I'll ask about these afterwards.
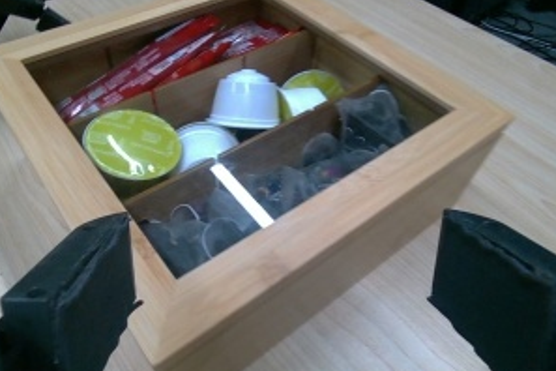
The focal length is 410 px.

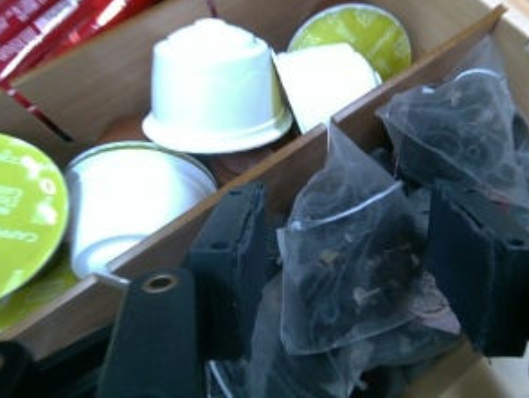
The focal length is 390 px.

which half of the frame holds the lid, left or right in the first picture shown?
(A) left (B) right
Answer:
A
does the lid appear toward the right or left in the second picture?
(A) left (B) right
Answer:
A
